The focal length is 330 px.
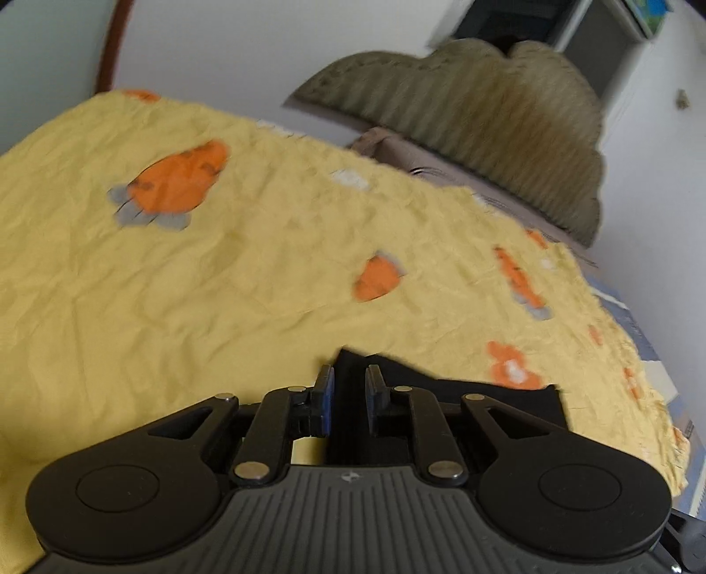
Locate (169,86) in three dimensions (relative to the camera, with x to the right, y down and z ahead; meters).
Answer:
(-0.648, -0.749, 0.887)

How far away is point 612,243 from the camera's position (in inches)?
67.84

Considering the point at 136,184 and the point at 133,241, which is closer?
the point at 133,241

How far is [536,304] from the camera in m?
0.517

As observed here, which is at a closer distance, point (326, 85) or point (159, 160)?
point (159, 160)

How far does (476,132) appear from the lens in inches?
47.54

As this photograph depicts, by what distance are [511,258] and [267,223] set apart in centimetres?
50.6

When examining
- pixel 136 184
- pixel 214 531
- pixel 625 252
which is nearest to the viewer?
pixel 214 531

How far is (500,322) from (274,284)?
0.305 meters

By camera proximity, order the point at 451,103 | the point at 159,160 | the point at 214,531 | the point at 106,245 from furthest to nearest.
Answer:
1. the point at 451,103
2. the point at 159,160
3. the point at 106,245
4. the point at 214,531

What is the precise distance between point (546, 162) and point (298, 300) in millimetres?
1635

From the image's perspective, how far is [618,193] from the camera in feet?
5.257

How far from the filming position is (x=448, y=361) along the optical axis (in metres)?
0.315

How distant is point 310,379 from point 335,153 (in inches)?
19.01

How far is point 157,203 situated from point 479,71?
1.282 metres

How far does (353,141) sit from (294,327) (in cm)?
112.9

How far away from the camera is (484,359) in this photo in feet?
1.122

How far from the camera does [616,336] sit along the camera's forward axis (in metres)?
0.703

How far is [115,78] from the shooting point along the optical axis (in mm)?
781

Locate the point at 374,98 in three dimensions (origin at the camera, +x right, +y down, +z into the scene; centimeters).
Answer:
(9.4, -71.8, 105.8)

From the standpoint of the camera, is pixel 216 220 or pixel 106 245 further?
pixel 216 220

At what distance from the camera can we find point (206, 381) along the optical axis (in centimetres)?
18.9

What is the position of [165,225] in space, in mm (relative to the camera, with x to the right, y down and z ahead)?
(-166, -62, 261)
